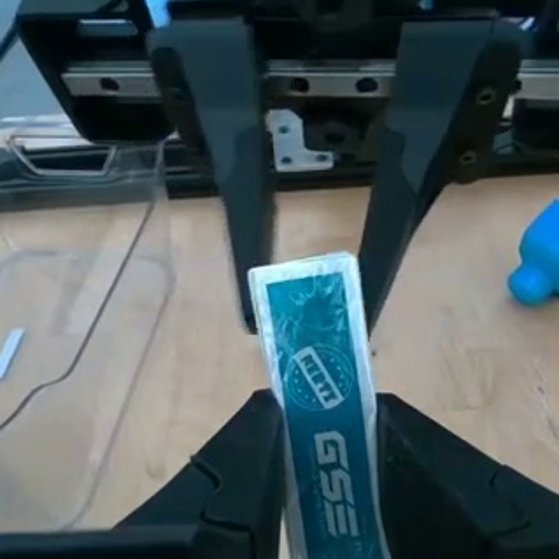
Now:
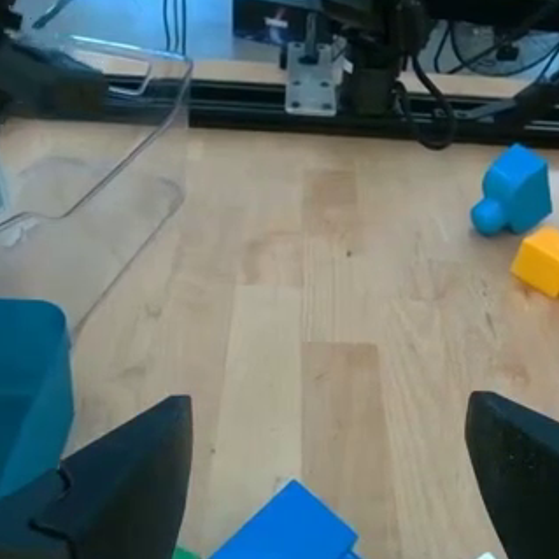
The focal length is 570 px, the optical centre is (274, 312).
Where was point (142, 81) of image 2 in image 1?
[105, 156]
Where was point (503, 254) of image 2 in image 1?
[554, 329]
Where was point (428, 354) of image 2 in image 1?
hidden
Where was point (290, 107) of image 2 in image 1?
[280, 164]
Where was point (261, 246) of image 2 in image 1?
hidden
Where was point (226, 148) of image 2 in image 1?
[215, 221]
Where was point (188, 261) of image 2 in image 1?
[189, 390]
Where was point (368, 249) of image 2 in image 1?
[396, 343]
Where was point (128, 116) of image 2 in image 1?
[100, 195]
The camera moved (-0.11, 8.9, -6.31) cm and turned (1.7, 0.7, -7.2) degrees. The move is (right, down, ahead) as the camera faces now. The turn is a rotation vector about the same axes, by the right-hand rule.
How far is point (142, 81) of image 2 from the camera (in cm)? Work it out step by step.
Same point in image 1: (105, 156)
Lens distortion: small
Without the rotation = (105, 156) rotated by (-1.7, -0.7, 7.2) degrees = (119, 153)
Parallax in y = 153 - 81 = 72 px
Pixels from centre = 153 - 312 = -159 px
Depth = (focal length * move down - pixels from centre * move ahead) / parallax = (570 * 8.9 - (-159) * (-6.31)) / 72 = (5073 - 1003.29) / 72 = 4069.71 / 72 = 56.5 cm
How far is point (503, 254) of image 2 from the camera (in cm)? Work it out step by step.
Same point in image 1: (554, 329)
Lens distortion: small
Without the rotation = (554, 329) rotated by (-1.7, -0.7, 7.2) degrees = (541, 380)
Parallax in y = 380 - 254 = 126 px
Pixels from centre = 380 - 312 = 68 px
Depth = (focal length * move down - pixels from centre * move ahead) / parallax = (570 * 8.9 - 68 * (-6.31)) / 126 = (5073 - (-429.08)) / 126 = 5502.08 / 126 = 43.7 cm
